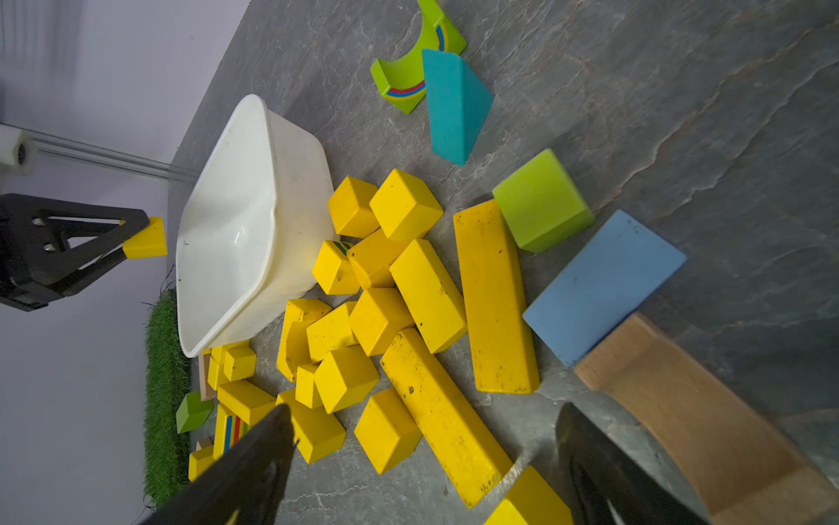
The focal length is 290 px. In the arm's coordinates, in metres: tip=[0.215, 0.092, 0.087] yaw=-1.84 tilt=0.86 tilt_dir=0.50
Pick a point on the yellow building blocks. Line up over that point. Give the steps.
Yellow building blocks: pixel (429, 295)
Where the gripper would land: (504, 379)
Gap right in the image ≈ -0.046 m
Gap up in the image ≈ 0.038 m
Image right, in the arm's axes = (cos(yaw), sin(yaw)) = (cos(-1.84), sin(-1.84)) = (-0.266, -0.964)
Image up, in the arm's axes = (-sin(yaw), cos(yaw)) = (0.964, -0.266)
Move = gap right × image right + gap up × image up = -0.046 × (-0.266, -0.964) + 0.038 × (0.964, -0.266) = (0.049, 0.034) m
New position = tip + move = (0.215, 0.092) + (0.049, 0.034) = (0.264, 0.126) m
Distance to move = √(0.049² + 0.034²) = 0.060 m
Lined up already (within 0.02 m)? 0.060 ≥ 0.02, so no
